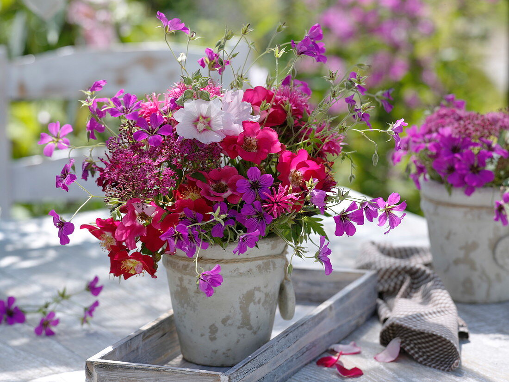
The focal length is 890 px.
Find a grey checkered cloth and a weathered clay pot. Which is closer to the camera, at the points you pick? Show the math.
Grey checkered cloth: pixel (415, 304), depth ≈ 114.4 cm
Weathered clay pot: pixel (229, 302), depth ≈ 97.2 cm
Compare the depths: 97.2 < 114.4
Answer: weathered clay pot
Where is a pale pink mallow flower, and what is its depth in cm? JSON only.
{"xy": [201, 120], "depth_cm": 88.7}
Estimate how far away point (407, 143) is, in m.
1.207
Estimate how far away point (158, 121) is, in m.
0.914
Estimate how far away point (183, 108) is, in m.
0.886
